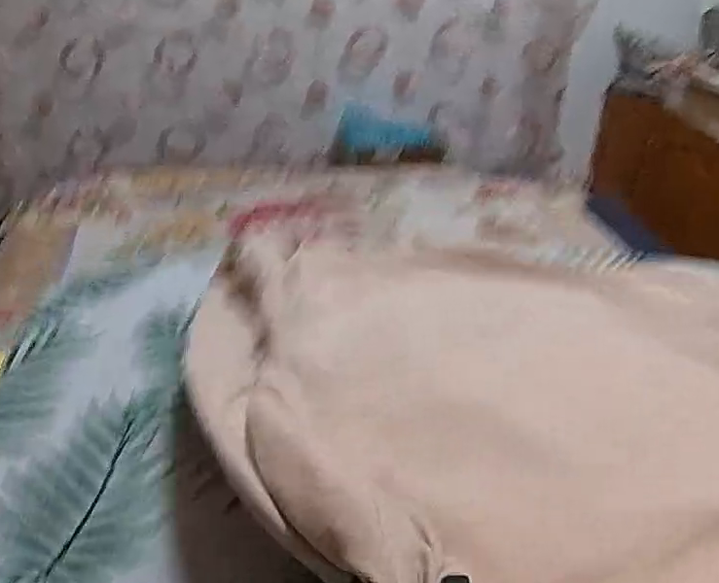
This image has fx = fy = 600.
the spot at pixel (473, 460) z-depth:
181 mm.
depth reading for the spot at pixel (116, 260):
981 mm.
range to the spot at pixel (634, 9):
2021 mm.
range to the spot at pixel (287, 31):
1867 mm.
